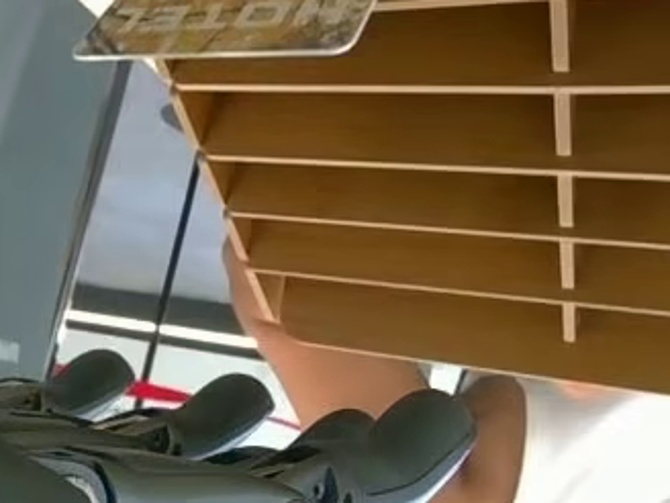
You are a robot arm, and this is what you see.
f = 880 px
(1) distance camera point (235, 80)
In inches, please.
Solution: Depth: 9.3 in.
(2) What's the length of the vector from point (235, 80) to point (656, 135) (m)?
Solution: I'd say 0.106 m.
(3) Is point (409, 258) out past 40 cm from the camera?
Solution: No.
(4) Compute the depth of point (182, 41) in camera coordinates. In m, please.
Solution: Around 0.154 m.
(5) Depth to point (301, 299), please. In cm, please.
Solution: The depth is 31.2 cm.
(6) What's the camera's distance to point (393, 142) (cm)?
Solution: 24.7 cm.
